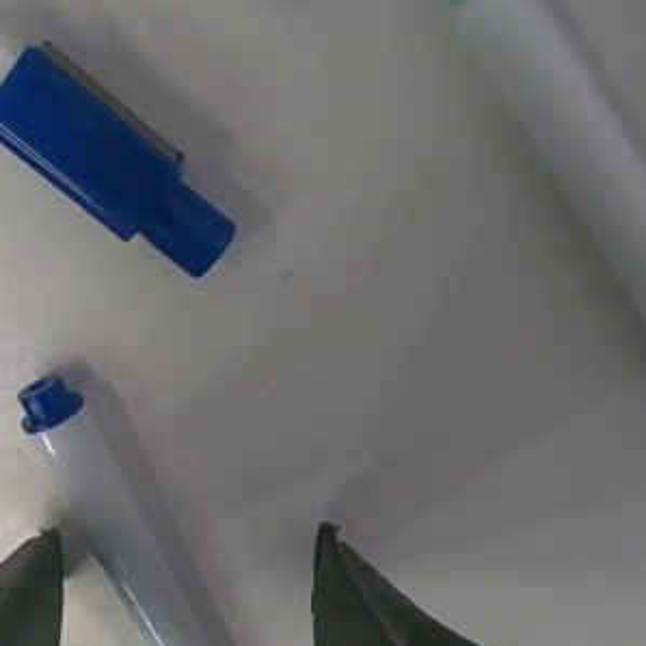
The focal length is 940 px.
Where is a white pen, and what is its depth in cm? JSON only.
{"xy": [150, 567], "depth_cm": 15.0}
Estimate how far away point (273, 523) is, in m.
0.147
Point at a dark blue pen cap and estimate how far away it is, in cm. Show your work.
Pixel: (106, 158)
Endpoints: (5, 78), (223, 251)
Size in pixels = √((223 − 5)² + (251 − 78)²) = 278 px
Physical size ≈ 3.3 cm
Distance from the camera = focal length × physical size / size in pixels = 940 × 3.3 / 278 = 11.2 cm
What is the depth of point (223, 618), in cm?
15.5
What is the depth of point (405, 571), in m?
0.150
